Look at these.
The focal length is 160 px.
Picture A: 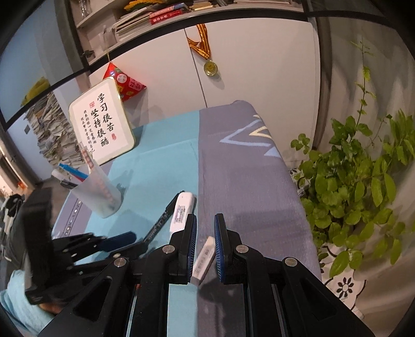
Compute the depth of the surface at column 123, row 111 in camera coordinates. 38.2 centimeters
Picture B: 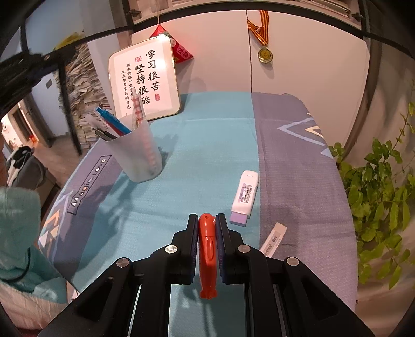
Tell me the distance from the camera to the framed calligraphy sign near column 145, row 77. 34.3 centimeters
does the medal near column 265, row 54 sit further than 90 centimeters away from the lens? no
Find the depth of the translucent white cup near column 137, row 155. 21.6 centimeters
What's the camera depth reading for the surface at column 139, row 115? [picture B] 20.0 centimeters
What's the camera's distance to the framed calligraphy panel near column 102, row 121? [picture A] 37.8 centimeters
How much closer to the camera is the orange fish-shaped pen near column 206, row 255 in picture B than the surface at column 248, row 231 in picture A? 9.7 centimeters
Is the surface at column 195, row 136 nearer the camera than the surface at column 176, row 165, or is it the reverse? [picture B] the surface at column 176, row 165
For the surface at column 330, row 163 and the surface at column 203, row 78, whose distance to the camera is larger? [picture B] the surface at column 203, row 78
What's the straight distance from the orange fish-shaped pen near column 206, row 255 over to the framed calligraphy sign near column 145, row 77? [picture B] 43.2 centimeters
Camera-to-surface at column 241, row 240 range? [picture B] 8.7 centimeters
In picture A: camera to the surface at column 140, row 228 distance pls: 23.6 centimeters
